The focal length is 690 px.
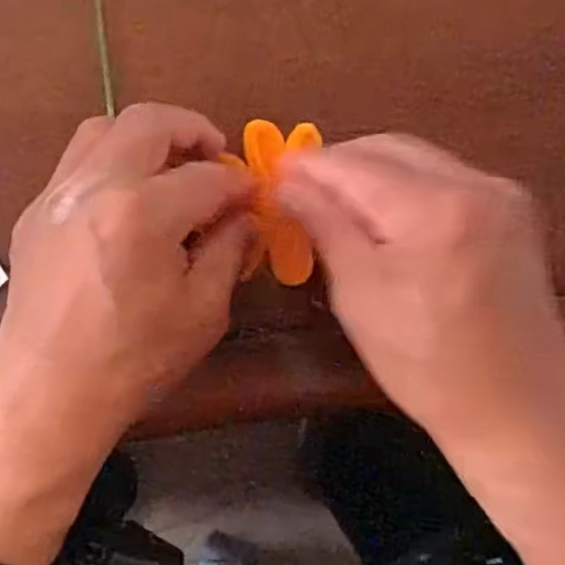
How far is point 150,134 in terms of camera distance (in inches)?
10.99

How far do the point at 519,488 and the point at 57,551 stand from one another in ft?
0.54

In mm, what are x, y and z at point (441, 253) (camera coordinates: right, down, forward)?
(52, -10, 233)

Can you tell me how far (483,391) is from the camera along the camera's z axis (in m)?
0.24

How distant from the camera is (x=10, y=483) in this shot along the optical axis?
23.1cm

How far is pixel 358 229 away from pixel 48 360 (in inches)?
4.84

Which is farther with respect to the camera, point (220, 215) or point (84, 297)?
point (220, 215)

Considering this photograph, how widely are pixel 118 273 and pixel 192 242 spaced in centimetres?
4.1

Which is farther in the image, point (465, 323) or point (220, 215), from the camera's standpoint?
point (220, 215)

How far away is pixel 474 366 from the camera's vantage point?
23.6 centimetres

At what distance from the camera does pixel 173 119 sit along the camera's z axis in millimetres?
296

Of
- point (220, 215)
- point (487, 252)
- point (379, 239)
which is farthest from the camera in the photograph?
point (220, 215)

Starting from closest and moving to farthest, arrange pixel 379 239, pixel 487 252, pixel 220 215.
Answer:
pixel 487 252, pixel 379 239, pixel 220 215

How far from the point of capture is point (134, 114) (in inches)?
11.08

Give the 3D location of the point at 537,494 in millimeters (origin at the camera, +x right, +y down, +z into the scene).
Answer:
(88, 73, 250)

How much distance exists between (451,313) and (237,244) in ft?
0.33

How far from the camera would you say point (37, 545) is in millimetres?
242

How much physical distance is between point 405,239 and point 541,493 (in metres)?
0.10

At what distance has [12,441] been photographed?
235mm

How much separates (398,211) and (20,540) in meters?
0.17

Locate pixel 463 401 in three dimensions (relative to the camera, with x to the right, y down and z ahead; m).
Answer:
(0.061, 0.040, 0.242)

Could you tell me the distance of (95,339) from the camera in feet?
0.78

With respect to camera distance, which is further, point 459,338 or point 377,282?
point 377,282
